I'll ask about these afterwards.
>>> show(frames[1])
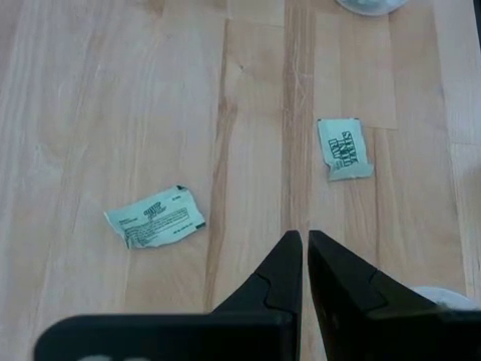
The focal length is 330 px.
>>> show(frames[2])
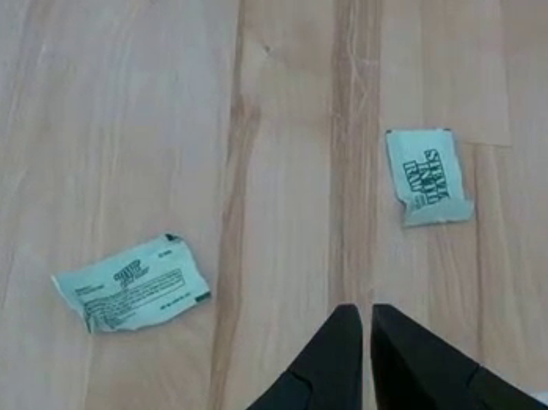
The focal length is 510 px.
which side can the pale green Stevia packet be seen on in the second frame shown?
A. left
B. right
A

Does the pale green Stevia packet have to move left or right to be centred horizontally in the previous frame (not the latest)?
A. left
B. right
B

